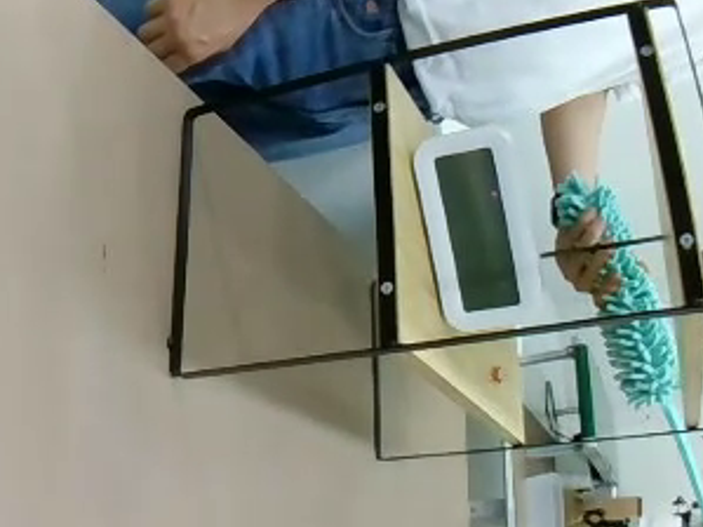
distance from camera to the surface at (316, 448)?
Answer: Approx. 0.752 meters.
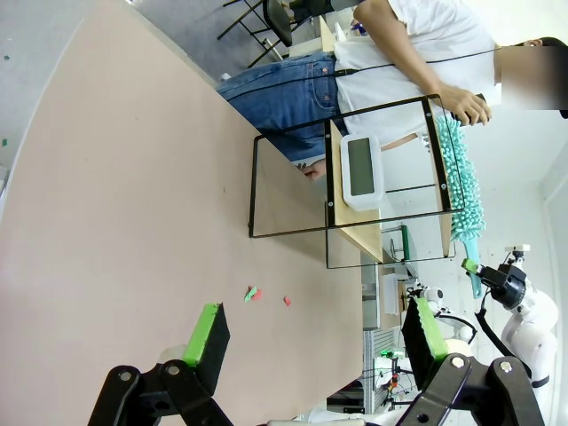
distance from camera to the surface at (111, 82)?
Answer: Approx. 0.328 meters.
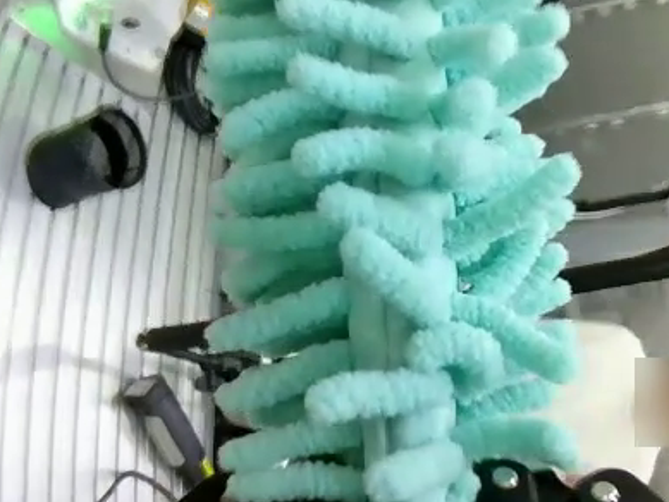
distance from camera to the duster at pixel (377, 203)?
Answer: Approx. 0.093 meters.
